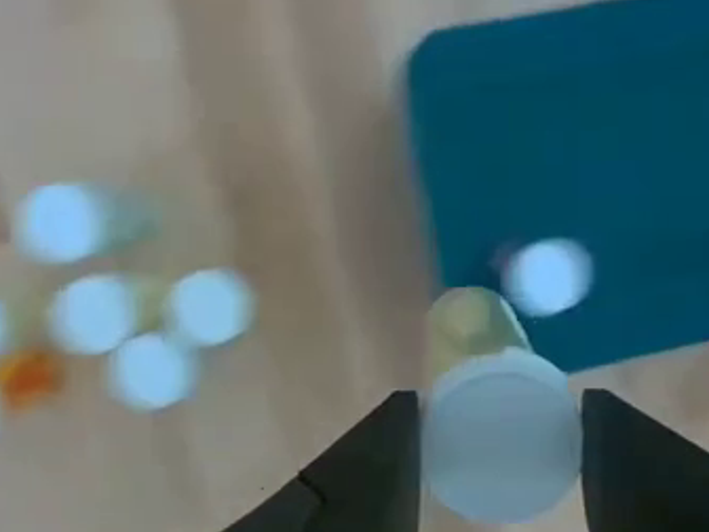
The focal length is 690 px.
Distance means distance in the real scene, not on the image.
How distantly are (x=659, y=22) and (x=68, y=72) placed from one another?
0.771ft

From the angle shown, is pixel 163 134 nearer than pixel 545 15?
No

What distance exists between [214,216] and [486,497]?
0.733ft

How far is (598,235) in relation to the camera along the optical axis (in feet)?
0.985

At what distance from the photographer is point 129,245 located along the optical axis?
12.00 inches

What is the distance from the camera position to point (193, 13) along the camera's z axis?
297 mm

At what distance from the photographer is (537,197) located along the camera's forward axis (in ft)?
0.984

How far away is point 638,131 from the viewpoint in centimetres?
29.6

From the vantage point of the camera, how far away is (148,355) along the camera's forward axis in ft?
0.809

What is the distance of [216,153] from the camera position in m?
0.302

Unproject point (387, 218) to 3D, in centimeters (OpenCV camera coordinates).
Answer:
(1.5, -2.1, 30.3)

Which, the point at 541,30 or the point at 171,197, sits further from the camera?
the point at 171,197

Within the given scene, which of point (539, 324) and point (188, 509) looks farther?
point (188, 509)

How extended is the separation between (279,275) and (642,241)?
0.536ft

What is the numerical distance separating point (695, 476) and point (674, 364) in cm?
26.3

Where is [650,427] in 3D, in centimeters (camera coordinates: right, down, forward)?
(3.9, 2.1, 8.5)

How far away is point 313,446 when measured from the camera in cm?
31.2
